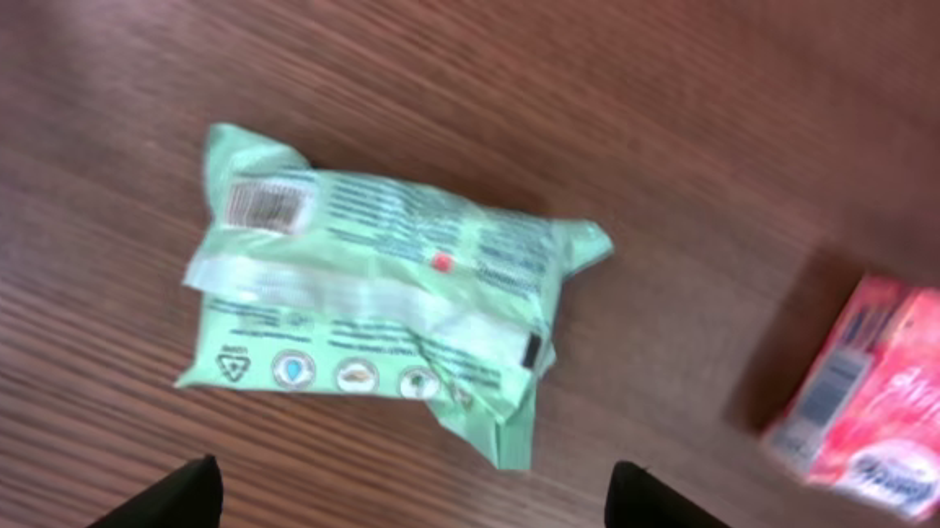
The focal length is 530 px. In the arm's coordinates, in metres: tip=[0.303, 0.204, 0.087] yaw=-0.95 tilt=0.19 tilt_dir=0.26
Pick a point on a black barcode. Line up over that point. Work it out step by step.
Black barcode: pixel (833, 385)
Spot straight below the gripper: (399, 353)
Offset right in the image ≈ 0.148 m
Offset up in the image ≈ -0.018 m
Image right, in the arm's axes = (cos(yaw), sin(yaw)) = (cos(-0.95), sin(-0.95)) = (0.582, -0.813)
Image up, in the arm's axes = (-sin(yaw), cos(yaw)) = (0.813, 0.582)
Move = offset right · image right + offset up · image up = 0.148 · (0.582, -0.813) + (-0.018) · (0.813, 0.582) = (0.072, -0.131) m
Goal = tip + move = (0.303, 0.204) + (0.072, -0.131) = (0.375, 0.073) m
Length of the move = √(0.072² + (-0.131)²) = 0.149 m
Lined up before the move (within 0.02 m)? 0.149 ≥ 0.02, so no
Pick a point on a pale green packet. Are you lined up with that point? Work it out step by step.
Pale green packet: pixel (380, 284)
Spot straight below the gripper: (399, 353)
Offset right in the image ≈ -0.006 m
Offset up in the image ≈ 0.021 m
Image right, in the arm's axes = (cos(yaw), sin(yaw)) = (cos(-0.95), sin(-0.95)) = (0.582, -0.813)
Image up, in the arm's axes = (-sin(yaw), cos(yaw)) = (0.813, 0.582)
Move = offset right · image right + offset up · image up = -0.006 · (0.582, -0.813) + 0.021 · (0.813, 0.582) = (0.014, 0.017) m
Goal = tip + move = (0.303, 0.204) + (0.014, 0.017) = (0.317, 0.221) m
Length of the move = √(0.014² + 0.017²) = 0.022 m
Lined up (within 0.02 m)? 0.022 ≥ 0.02, so no
